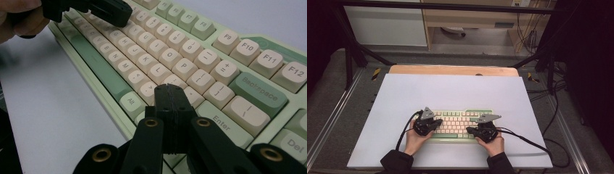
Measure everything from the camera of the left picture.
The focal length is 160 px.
**Question:** What would you say the width of the keys located at (181, 66) is (mm)? Just the number.
**Answer:** 17

**Question:** What's the depth to the keys located at (181, 66) (mm)? Just the number.
**Answer:** 141

